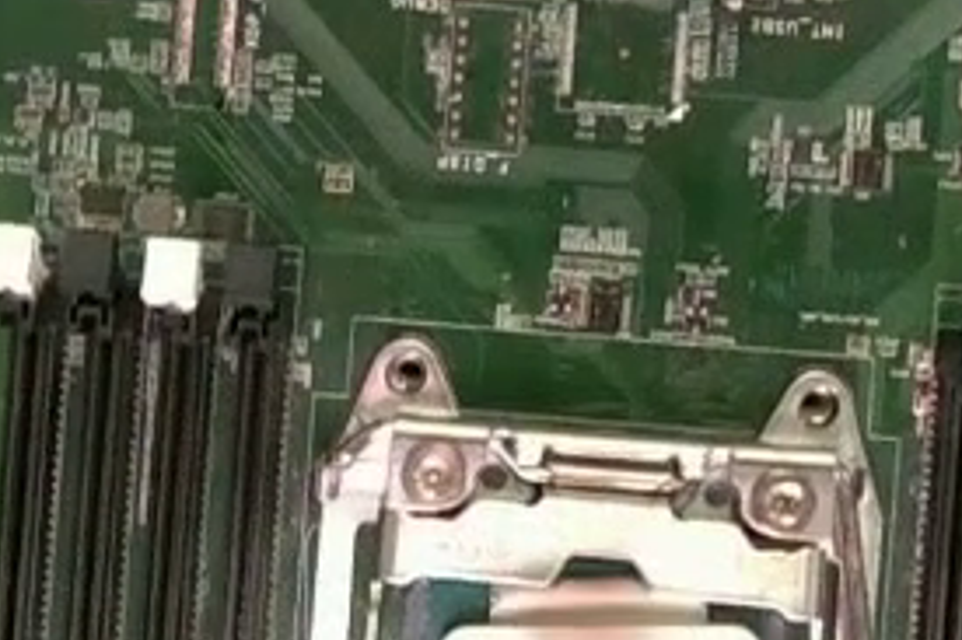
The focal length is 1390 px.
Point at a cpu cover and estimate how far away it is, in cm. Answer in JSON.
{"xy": [589, 505], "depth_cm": 18.2}
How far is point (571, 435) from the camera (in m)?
0.18
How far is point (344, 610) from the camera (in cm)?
18.5
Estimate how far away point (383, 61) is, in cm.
18.9
